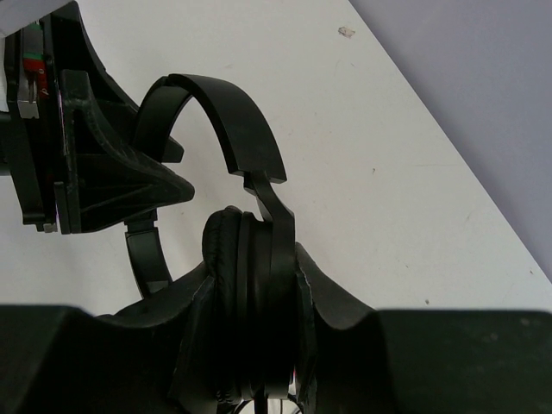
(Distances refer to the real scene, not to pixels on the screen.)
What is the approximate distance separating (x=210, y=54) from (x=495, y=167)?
487 millimetres

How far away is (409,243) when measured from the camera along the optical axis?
0.498 m

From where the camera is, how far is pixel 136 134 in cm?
20.9

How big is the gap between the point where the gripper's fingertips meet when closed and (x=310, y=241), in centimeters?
31.8

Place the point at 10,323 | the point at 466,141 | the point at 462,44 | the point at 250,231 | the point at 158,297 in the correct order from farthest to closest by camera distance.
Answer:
the point at 466,141
the point at 462,44
the point at 250,231
the point at 158,297
the point at 10,323

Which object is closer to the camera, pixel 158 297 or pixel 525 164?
pixel 158 297

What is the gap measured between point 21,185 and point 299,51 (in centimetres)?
49.5

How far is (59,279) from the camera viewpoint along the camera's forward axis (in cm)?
37.6

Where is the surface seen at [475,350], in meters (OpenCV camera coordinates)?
(0.018, 0.013, 0.031)

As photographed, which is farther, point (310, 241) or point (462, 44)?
point (462, 44)

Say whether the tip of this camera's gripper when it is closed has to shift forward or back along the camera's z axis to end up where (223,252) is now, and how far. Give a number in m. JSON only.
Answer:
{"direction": "back", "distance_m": 0.034}

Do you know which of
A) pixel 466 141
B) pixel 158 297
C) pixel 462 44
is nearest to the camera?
pixel 158 297

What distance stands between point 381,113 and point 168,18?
0.369 m

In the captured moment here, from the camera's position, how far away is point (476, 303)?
495mm

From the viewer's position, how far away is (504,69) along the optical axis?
18.42 inches

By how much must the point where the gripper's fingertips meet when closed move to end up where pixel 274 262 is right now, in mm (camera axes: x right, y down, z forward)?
(6, 0, -36)

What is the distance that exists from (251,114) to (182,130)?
1.103ft

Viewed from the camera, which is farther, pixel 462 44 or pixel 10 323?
pixel 462 44

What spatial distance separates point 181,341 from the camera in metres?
0.066

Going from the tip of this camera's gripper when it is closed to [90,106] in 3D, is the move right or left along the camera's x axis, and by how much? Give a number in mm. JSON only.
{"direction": "left", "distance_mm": 75}

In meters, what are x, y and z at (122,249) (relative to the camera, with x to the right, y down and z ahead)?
(-0.184, 0.045, 0.401)

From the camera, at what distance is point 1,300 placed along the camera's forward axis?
1.172ft

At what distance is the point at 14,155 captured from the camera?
0.153 m

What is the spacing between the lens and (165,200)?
0.231 m

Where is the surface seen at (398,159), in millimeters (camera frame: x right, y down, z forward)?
(195, -85, 539)

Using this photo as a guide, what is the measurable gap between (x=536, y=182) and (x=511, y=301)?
18.3cm

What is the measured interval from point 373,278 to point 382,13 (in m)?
0.460
